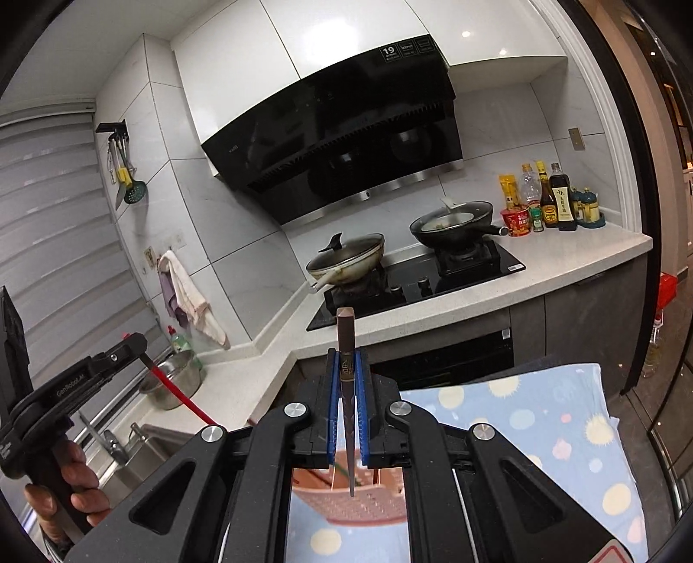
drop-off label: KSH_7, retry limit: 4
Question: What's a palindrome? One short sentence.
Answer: It's a word or phrase that reads the same forwards and backwards.

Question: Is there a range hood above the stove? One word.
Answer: Yes

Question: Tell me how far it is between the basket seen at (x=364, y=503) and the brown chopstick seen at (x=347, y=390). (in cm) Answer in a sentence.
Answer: Between the basket seen at (x=364, y=503) and the brown chopstick seen at (x=347, y=390), the distance is 26.3 cm.

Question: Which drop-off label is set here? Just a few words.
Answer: KSH_7

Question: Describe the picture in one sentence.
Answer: A black gripper holds a dark stick over a pink basket in a kitchen, with two pans on the stove and sauce bottles on the counter behind.

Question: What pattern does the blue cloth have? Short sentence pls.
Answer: It has polka dots in pale colors.

